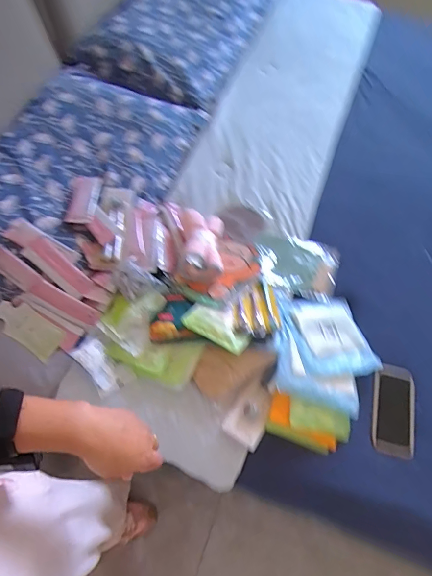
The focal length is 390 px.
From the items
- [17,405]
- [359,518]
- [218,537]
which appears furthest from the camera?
[218,537]

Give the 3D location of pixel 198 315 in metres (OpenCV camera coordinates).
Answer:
(-0.036, 0.057, 0.804)

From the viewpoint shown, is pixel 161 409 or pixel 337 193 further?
pixel 337 193

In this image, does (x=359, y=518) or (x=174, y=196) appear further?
(x=174, y=196)

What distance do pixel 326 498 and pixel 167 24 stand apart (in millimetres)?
1393

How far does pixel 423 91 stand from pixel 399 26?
236 mm

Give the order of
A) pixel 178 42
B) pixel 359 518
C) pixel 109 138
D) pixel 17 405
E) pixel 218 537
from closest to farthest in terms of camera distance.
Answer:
pixel 17 405
pixel 359 518
pixel 109 138
pixel 218 537
pixel 178 42

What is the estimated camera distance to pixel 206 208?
1.024m

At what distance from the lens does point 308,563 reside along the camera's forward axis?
3.355ft

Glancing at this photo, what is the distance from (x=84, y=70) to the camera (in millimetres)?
1045

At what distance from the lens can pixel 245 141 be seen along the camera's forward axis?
3.485 ft

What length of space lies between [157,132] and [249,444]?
32.20 inches

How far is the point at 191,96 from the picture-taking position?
3.942 ft

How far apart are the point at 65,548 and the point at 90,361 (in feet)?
1.207

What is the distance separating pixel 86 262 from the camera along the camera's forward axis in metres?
0.858

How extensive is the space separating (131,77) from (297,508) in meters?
1.188

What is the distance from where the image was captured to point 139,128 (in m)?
1.029

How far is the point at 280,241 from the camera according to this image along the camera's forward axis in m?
0.946

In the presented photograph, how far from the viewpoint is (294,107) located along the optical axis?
117.6 centimetres

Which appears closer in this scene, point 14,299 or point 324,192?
point 14,299

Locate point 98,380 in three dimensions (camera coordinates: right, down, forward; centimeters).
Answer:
(-23.3, 18.5, 76.6)

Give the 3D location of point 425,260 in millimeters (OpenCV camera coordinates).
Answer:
(540, -70, 992)

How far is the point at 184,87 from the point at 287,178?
446 mm
